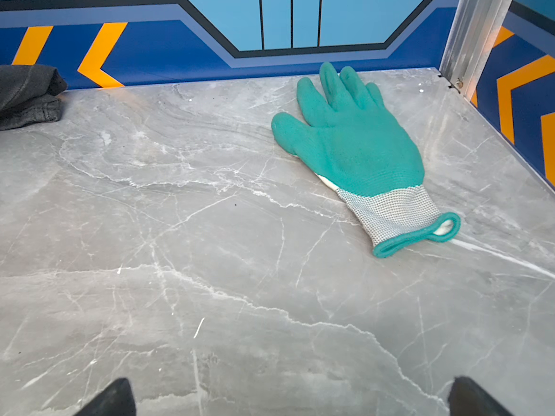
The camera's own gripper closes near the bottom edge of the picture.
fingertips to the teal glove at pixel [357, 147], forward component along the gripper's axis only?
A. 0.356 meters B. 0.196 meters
B
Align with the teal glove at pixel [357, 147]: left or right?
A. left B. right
B
